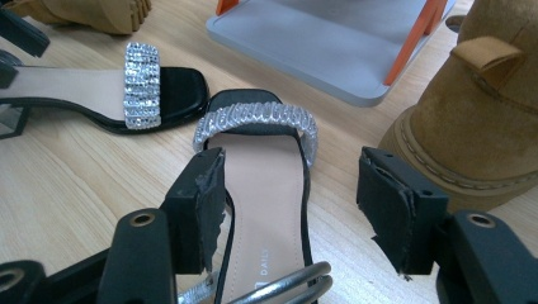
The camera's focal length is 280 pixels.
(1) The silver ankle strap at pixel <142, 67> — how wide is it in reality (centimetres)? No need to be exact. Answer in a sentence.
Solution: Width-wise, the silver ankle strap at pixel <142, 67> comes in at 3 centimetres.
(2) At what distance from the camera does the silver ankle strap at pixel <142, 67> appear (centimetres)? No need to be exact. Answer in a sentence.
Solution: Measured from the camera, the silver ankle strap at pixel <142, 67> is 25 centimetres away.
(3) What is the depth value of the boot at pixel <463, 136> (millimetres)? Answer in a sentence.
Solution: The z-distance from the camera to the boot at pixel <463, 136> is 155 millimetres.
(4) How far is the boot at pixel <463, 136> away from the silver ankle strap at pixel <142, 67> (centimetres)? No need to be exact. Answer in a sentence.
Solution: The boot at pixel <463, 136> and the silver ankle strap at pixel <142, 67> are 26 centimetres apart.
